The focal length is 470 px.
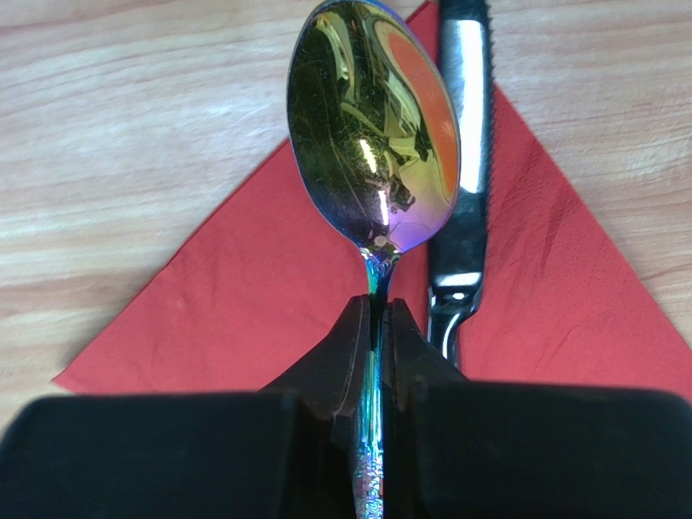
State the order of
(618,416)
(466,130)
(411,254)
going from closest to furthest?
1. (618,416)
2. (466,130)
3. (411,254)

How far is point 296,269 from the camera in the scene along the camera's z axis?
0.164 metres

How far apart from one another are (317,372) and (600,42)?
11.6 cm

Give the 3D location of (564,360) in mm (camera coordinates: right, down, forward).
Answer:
(87, 40, 179)

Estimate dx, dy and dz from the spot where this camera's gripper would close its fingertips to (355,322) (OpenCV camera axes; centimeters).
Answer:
(-0.6, 0.0, -2.7)

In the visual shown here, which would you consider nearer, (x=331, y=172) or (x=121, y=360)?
(x=331, y=172)

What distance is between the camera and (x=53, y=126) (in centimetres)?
14.6

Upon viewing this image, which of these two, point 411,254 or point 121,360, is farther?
point 121,360

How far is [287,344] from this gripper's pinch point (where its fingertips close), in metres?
0.047

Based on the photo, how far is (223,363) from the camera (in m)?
0.189

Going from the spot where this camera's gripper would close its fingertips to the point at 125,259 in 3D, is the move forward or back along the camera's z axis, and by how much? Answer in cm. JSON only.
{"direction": "forward", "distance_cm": 1.9}

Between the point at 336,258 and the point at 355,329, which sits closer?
the point at 355,329

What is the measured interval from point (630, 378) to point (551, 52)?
0.135 meters

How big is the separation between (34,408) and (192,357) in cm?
15.8

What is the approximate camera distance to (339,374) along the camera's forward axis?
88mm

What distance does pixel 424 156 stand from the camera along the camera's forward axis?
4.23 inches

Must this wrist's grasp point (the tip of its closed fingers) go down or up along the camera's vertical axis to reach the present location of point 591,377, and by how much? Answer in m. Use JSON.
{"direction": "down", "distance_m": 0.031}

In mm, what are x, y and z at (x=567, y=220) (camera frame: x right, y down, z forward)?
(73, -13, 149)

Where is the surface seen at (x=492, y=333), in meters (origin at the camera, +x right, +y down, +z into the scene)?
(0.056, 0.028, 0.174)

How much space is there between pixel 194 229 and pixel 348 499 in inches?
4.60

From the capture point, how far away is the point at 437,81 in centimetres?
10.8

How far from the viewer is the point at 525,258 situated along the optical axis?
0.516ft

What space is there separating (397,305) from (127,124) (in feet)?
0.322

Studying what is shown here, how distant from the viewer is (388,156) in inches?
4.17

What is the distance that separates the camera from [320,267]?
0.163 m

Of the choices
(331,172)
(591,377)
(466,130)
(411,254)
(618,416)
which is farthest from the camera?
(591,377)

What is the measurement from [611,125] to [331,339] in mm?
105
